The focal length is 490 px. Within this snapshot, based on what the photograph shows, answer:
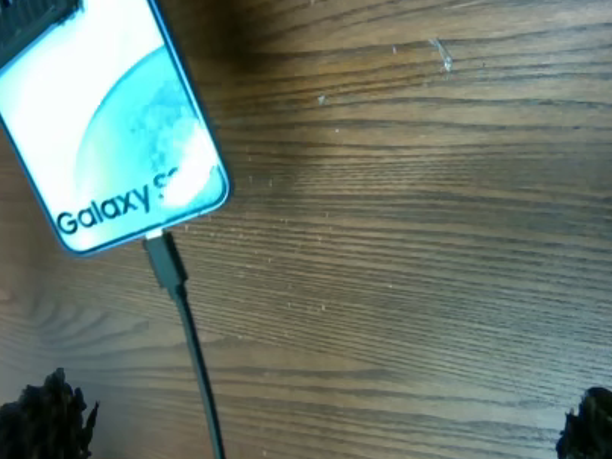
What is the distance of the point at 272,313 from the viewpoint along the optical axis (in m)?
0.28

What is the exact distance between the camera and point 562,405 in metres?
0.20

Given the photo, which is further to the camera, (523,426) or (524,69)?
(523,426)

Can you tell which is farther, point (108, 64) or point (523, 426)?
point (523, 426)

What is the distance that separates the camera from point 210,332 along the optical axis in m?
0.32

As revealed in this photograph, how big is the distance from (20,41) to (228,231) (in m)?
0.14

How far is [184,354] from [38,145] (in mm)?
190

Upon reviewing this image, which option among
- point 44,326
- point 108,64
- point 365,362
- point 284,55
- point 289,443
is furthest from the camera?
point 44,326

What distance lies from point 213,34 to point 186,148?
100 millimetres

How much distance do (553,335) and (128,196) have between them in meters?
0.18

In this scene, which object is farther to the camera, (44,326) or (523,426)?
(44,326)

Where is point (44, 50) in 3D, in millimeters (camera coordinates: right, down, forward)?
(-91, -63, 179)

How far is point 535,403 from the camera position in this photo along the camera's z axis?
0.21m

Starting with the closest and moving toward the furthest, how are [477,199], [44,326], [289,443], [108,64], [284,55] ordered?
[108,64], [477,199], [284,55], [289,443], [44,326]

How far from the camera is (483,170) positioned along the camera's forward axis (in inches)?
7.67

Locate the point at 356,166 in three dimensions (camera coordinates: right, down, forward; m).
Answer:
(0.023, -0.029, 0.227)

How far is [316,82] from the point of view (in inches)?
8.90

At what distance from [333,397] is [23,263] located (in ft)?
0.98

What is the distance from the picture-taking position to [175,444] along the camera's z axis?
1.236 feet

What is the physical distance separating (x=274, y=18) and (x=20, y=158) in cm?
12.2

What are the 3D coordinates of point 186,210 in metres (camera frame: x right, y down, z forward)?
(-0.044, -0.007, 0.186)

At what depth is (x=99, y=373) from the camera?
0.41 meters

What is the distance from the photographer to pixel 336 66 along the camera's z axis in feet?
0.72
